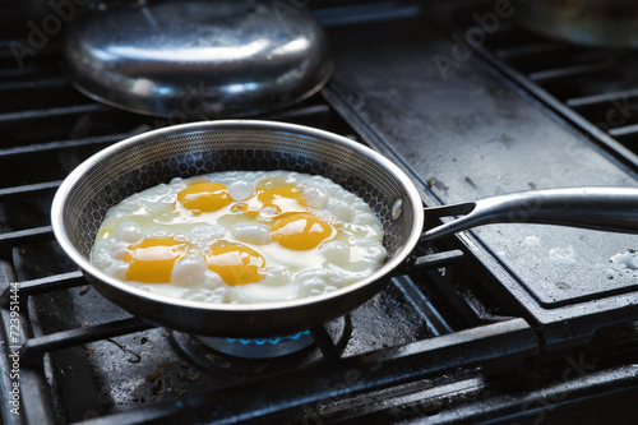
> What is the direct line distance between the fried egg at (241,238) and the stove grate bar at (78,338)? Tell me briefly.
approx 13.3 cm
> need distance the gas burner at (258,350) to the stainless steel pan rim at (243,309)
Tell me briefly.
~10.9 cm
> Please tell me the depth of the gas burner at (258,350) as seen from the camera. Tell me briefly.
Close to 69.0 cm.
> The stainless steel pan rim at (243,309) — depth? Tell me briefly.
Close to 58.8 cm.
> The spot at pixel (472,257) — depth? Tell me briefly.
Close to 73.3 cm.
> Depth estimate for the fried egg at (241,238), please. Tell me briefly.
About 70.5 cm.
> Which is the more distant of the spot at pixel (281,235) and the spot at pixel (606,176)? Tell me briefly.
The farther one is the spot at pixel (606,176).
